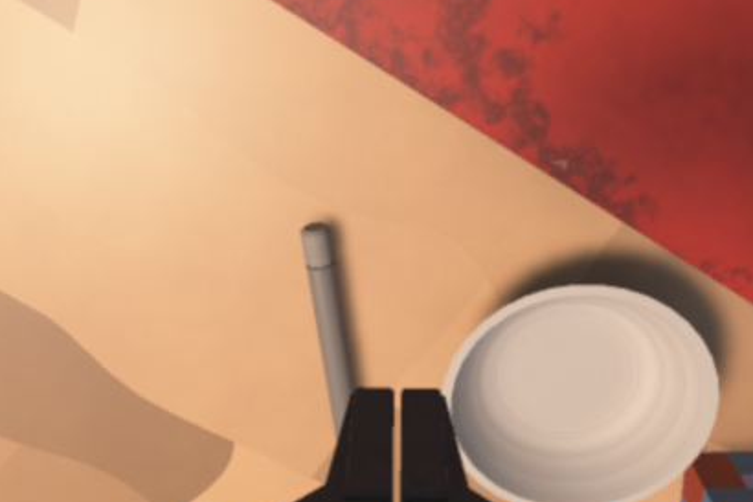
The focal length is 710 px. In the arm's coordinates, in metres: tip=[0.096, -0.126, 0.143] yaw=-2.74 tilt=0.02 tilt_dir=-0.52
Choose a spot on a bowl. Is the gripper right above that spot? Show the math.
Bowl: pixel (581, 399)
Going straight down, the gripper lands at: (405, 183)
Offset right in the picture ≈ 0.058 m
Offset up in the picture ≈ -0.073 m
Picture right, in the arm's axes = (cos(yaw), sin(yaw)) = (cos(-2.74), sin(-2.74)) = (-0.920, -0.391)
Picture up, in the arm's axes = (-sin(yaw), cos(yaw)) = (0.391, -0.920)
Move = offset right * picture right + offset up * picture up = 0.058 * (-0.920, -0.391) + (-0.073) * (0.391, -0.920) = (-0.082, 0.044) m
Target = tip + move = (0.096, -0.126) + (-0.082, 0.044) = (0.014, -0.082) m
Length of the move = sqrt((-0.082)^2 + 0.044^2) = 0.093 m
Lined up (within 0.02 m)? 0.093 >= 0.02, so no
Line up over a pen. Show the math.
Pen: pixel (329, 317)
Going straight down, the gripper lands at: (405, 183)
Offset right in the picture ≈ -0.023 m
Offset up in the picture ≈ -0.041 m
Picture right, in the arm's axes = (cos(yaw), sin(yaw)) = (cos(-2.74), sin(-2.74)) = (-0.920, -0.391)
Picture up, in the arm's axes = (-sin(yaw), cos(yaw)) = (0.391, -0.920)
Move = offset right * picture right + offset up * picture up = -0.023 * (-0.920, -0.391) + (-0.041) * (0.391, -0.920) = (0.005, 0.047) m
Target = tip + move = (0.096, -0.126) + (0.005, 0.047) = (0.101, -0.079) m
Length of the move = sqrt(0.005^2 + 0.047^2) = 0.047 m
Lined up already (within 0.02 m)? 0.047 >= 0.02, so no
